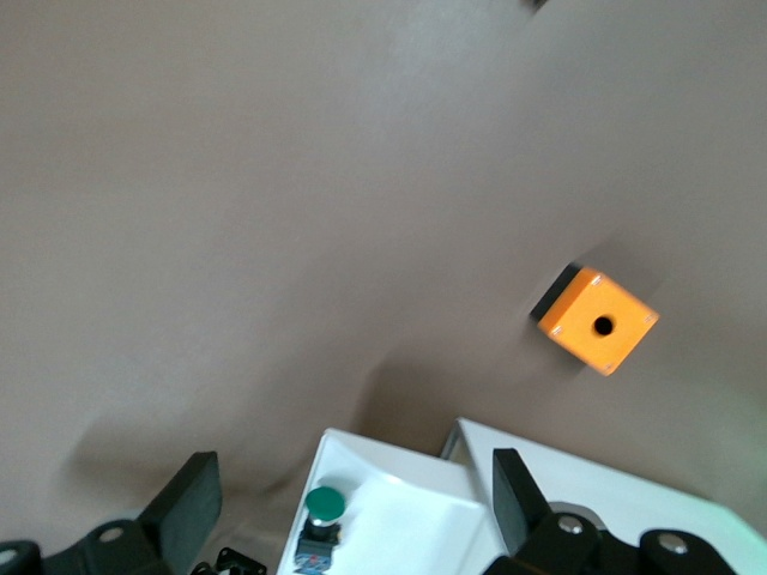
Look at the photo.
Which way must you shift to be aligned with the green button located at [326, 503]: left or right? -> left
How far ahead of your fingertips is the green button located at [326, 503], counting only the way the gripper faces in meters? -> 0.249 meters
